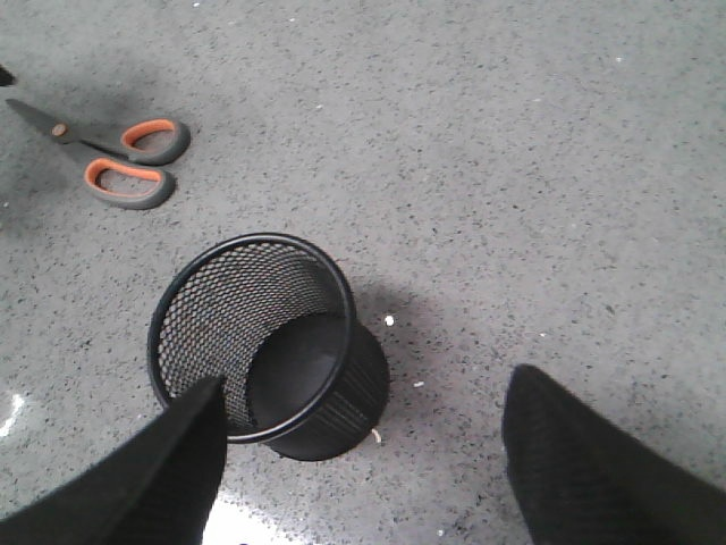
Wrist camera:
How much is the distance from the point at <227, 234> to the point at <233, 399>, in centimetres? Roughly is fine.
12 centimetres

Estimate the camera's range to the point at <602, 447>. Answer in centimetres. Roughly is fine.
8 centimetres

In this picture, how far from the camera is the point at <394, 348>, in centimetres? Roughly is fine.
31 centimetres

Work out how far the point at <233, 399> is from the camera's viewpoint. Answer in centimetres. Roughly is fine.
29 centimetres

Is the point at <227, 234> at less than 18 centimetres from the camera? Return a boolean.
false

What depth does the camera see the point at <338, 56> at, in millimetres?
419 millimetres

